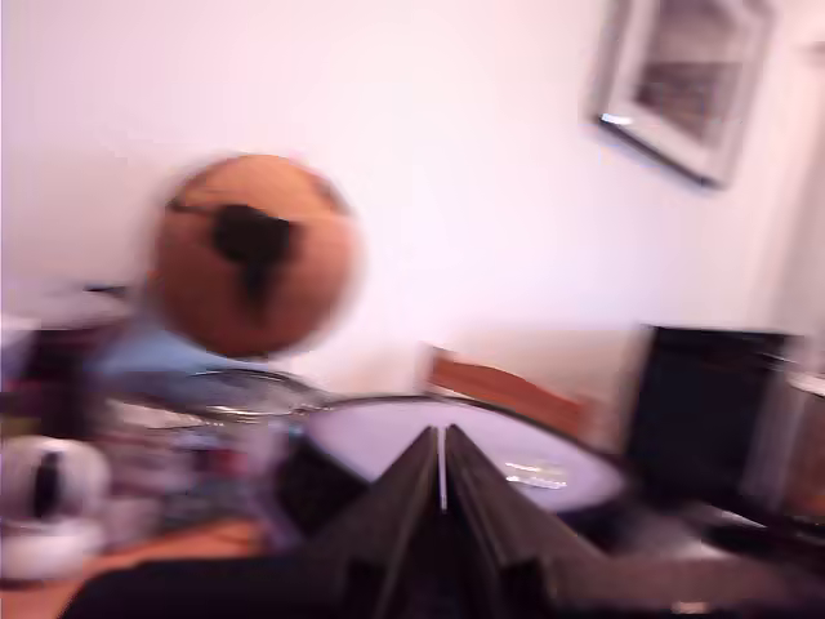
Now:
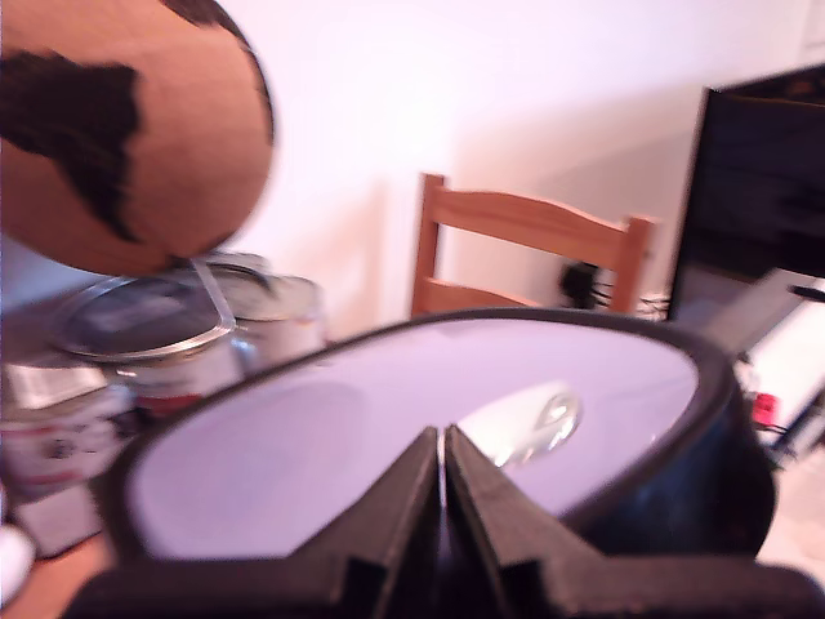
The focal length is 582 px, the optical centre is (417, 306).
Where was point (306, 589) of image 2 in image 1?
on the gripper
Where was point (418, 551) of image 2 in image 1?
on the gripper
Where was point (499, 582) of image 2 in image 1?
on the gripper
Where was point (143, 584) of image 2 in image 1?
on the gripper
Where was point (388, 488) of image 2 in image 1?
on the gripper
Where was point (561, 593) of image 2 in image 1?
on the gripper
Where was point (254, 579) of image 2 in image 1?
on the gripper
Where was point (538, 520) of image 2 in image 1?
on the gripper
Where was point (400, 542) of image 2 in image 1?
on the gripper
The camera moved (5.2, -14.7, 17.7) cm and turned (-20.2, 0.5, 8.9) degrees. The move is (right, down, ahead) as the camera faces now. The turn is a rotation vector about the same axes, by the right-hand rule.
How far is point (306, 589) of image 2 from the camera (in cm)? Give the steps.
Match in image 1: it moves with the camera, so can't triangulate
Depth by eye ≈ 5.5 cm
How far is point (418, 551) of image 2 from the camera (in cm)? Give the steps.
Match in image 1: it moves with the camera, so can't triangulate
Depth by eye ≈ 9.6 cm
